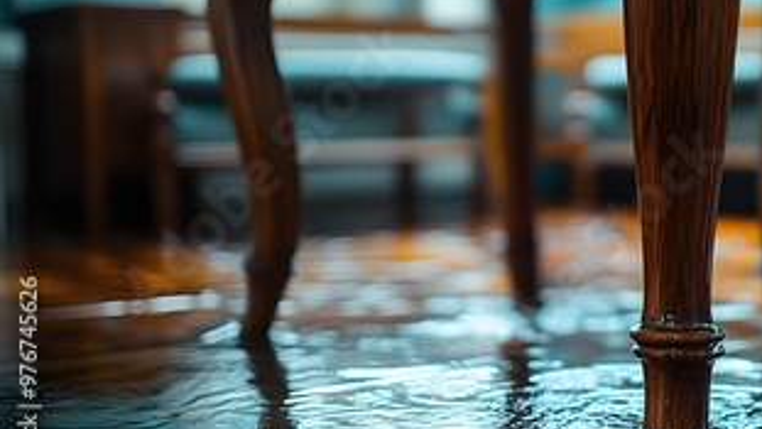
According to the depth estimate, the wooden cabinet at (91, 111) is 3.58 metres from the camera.
